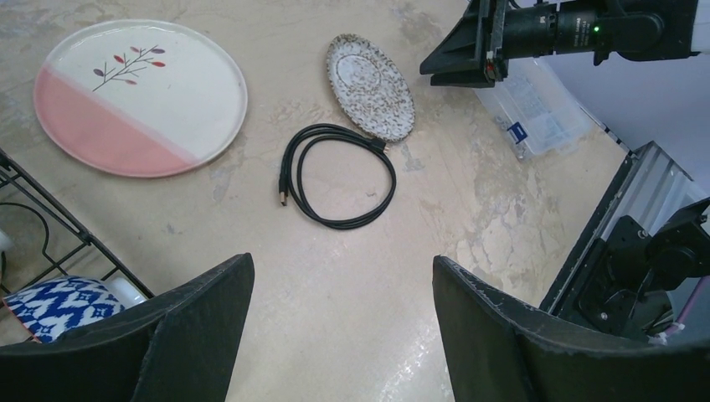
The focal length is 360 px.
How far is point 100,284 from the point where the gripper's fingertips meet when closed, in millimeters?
217

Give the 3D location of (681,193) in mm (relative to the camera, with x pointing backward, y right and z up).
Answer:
(-624, 563, 15)

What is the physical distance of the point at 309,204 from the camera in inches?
16.68

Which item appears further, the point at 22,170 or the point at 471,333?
the point at 22,170

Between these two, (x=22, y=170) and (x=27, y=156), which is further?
(x=27, y=156)

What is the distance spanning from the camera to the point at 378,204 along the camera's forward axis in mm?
451

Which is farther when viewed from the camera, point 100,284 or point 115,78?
point 115,78

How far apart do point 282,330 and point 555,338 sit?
1.106 feet

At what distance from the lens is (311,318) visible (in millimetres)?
379

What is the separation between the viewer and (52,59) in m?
0.385

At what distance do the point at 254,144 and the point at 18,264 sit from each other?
0.804 feet

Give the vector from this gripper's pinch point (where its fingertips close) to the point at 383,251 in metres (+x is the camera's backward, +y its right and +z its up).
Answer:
(-0.282, 0.036, -0.034)

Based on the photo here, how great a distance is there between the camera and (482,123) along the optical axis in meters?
0.555

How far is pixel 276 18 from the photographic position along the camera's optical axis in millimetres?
512

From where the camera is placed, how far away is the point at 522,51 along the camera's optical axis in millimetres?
430

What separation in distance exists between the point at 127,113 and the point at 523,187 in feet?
1.710

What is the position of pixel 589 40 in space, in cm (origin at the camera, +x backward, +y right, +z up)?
(-37.9, 24.4, 17.2)

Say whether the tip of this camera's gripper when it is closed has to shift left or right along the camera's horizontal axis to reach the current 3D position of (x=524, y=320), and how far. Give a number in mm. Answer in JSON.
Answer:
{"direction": "right", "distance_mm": 45}

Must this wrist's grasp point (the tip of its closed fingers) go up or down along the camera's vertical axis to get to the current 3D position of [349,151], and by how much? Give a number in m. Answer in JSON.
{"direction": "up", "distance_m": 0.091}

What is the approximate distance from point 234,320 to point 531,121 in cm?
52.3

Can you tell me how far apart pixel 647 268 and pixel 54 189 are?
67.6 cm

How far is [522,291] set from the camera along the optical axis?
466mm

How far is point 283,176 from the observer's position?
416 millimetres

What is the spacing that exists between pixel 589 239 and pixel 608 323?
0.119 meters

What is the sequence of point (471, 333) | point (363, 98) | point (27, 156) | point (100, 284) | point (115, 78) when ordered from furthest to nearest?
point (363, 98), point (115, 78), point (27, 156), point (100, 284), point (471, 333)

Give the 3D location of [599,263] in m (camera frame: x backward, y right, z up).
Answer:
(-0.507, 0.339, -0.086)

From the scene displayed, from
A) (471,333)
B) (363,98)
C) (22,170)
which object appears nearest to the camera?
(471,333)
